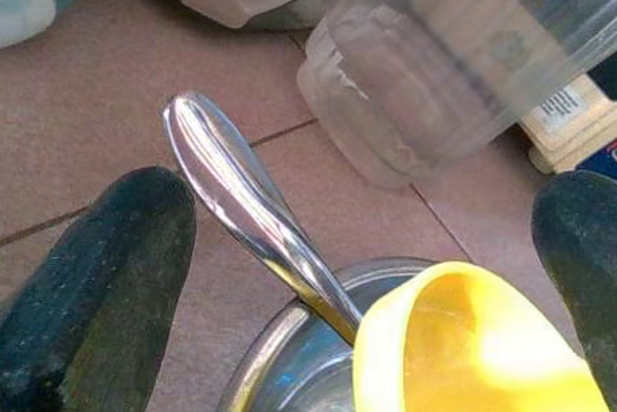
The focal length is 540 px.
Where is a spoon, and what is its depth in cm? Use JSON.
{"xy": [254, 214], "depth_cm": 11.9}
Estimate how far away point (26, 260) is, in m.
0.129
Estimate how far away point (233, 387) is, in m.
0.117
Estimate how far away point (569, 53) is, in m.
0.187
